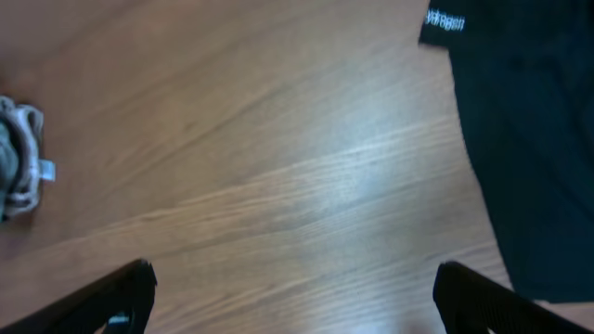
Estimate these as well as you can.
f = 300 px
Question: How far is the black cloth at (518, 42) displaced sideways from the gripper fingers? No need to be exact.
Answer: 25 centimeters to the right

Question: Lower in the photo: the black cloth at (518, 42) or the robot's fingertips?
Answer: the robot's fingertips

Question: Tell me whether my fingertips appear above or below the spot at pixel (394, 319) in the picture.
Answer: above

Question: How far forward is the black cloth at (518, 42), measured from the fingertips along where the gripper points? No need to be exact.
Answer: 30 centimeters

